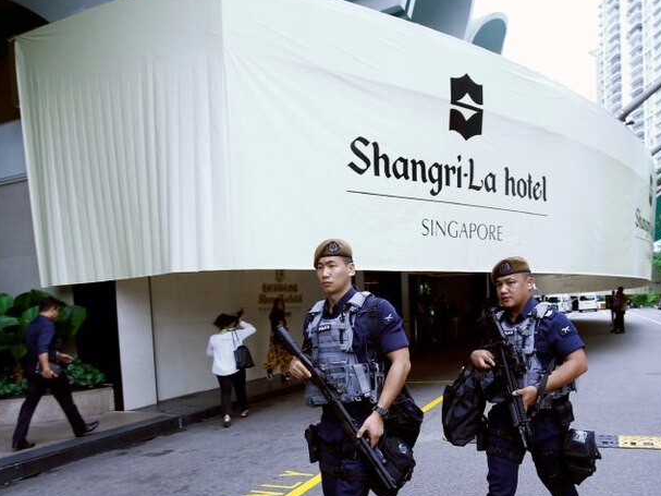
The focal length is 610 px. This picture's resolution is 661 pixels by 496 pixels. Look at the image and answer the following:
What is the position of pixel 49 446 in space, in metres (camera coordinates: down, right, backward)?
(2.15, -3.04, -6.75)

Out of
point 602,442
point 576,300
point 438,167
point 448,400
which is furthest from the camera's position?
point 576,300

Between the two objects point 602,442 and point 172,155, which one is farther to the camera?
point 172,155

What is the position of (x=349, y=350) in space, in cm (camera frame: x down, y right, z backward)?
(52, 10, -310)

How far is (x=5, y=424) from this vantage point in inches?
323

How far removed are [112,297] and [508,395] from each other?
734 centimetres

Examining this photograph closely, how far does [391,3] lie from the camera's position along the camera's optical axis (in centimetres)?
1421

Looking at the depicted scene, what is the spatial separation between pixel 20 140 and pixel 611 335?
1889cm

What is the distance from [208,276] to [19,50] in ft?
15.0

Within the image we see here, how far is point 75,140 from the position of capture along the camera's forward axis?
8957mm

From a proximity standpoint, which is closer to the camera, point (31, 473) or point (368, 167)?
point (31, 473)

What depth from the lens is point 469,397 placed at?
10.9 feet

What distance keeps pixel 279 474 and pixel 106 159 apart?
5.27 m

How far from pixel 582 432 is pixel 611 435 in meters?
3.45

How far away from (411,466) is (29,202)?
8901mm

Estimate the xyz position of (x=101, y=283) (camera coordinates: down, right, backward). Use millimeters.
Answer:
(541, -3425, -9313)

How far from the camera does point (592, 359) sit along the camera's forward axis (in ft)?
44.2

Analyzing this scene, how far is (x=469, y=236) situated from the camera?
10.5 meters

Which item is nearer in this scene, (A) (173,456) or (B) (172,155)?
(A) (173,456)

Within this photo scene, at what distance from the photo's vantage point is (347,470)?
2949 millimetres

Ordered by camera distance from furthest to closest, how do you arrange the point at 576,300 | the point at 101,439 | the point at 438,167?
1. the point at 576,300
2. the point at 438,167
3. the point at 101,439

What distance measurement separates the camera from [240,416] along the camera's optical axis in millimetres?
8722

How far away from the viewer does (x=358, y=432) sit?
2878 mm
